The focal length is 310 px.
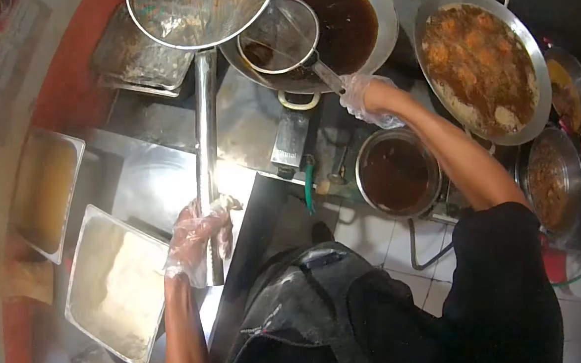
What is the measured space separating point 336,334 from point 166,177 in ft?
1.92

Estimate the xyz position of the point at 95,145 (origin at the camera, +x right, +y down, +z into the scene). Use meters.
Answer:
(-0.570, -0.102, 0.761)

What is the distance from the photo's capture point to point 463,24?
69.7 centimetres

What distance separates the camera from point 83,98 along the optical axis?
84.8cm

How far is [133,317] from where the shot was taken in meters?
0.67

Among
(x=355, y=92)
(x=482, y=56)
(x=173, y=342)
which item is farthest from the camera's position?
(x=482, y=56)

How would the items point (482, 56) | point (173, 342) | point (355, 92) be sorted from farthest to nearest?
1. point (482, 56)
2. point (355, 92)
3. point (173, 342)

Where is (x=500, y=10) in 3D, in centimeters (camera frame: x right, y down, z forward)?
(68.5, -52.2, 68.1)

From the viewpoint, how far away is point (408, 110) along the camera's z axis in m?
0.42

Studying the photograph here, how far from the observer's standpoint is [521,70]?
2.217ft

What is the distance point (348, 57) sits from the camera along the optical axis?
0.77 m

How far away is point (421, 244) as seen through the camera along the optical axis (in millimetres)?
1422

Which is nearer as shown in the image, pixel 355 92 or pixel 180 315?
pixel 180 315

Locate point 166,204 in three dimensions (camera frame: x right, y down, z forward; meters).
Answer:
(-0.306, 0.060, 0.714)

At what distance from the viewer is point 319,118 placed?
954 millimetres

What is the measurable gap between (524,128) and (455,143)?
0.52 m

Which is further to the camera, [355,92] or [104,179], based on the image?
[104,179]

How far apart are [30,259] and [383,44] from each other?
3.953ft

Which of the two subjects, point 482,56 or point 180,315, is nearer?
point 180,315

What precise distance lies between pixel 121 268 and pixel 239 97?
635 mm

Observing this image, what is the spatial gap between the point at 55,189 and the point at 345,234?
127.9cm

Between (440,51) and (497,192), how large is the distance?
536 mm

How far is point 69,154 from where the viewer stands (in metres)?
0.72
